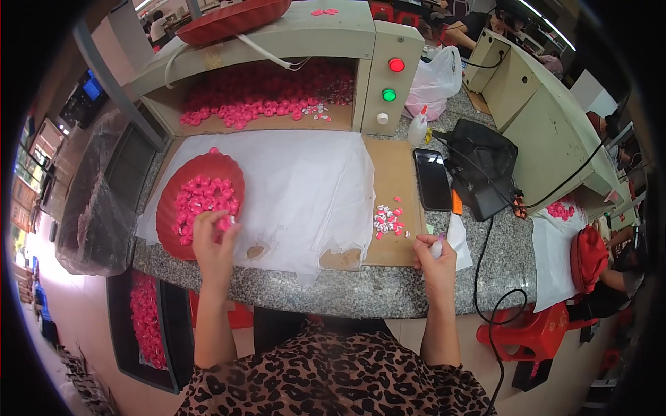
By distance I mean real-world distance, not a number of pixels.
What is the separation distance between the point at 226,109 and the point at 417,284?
26.17 inches

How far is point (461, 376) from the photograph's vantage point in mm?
242

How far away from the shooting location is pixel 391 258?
40.1cm

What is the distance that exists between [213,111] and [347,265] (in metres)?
0.584

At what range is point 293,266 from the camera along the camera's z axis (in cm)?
39.4

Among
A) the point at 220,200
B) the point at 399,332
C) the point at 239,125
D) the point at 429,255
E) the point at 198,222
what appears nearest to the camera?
the point at 198,222

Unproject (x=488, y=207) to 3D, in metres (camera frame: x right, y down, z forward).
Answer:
(0.360, -0.042, 0.411)

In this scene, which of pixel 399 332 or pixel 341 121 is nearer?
pixel 341 121

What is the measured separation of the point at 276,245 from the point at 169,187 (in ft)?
1.098

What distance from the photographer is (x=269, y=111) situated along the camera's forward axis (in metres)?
0.479

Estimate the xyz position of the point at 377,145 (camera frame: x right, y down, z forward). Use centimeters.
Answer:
(9.6, -19.1, 47.7)

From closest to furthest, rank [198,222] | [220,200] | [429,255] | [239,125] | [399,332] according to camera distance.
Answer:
1. [198,222]
2. [429,255]
3. [220,200]
4. [239,125]
5. [399,332]

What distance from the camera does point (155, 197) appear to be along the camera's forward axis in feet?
1.436

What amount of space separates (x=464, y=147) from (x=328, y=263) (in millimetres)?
433

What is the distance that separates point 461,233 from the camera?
1.335 feet

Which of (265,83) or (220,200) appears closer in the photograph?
(220,200)

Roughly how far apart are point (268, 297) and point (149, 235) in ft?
1.294

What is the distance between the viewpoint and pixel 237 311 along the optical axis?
0.908 metres

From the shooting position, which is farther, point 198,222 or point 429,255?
point 429,255

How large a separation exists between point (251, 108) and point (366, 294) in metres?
0.541

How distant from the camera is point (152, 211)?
42.4 centimetres

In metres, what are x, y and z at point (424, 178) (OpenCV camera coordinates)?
(0.738, -0.396, 1.655)

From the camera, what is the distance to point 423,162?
160.8 cm
